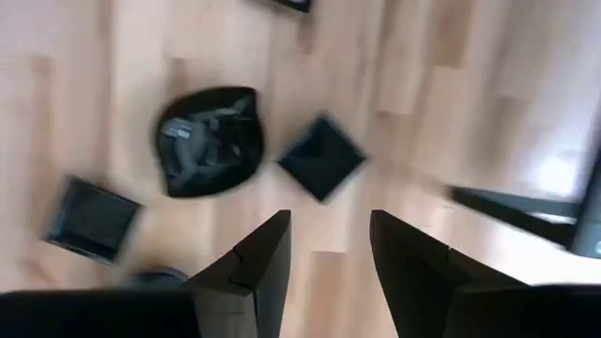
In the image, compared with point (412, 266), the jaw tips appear higher.
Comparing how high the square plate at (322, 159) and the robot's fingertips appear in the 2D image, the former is higher.
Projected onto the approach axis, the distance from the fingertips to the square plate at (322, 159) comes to 16.9 centimeters.
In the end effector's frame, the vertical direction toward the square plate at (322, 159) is down.
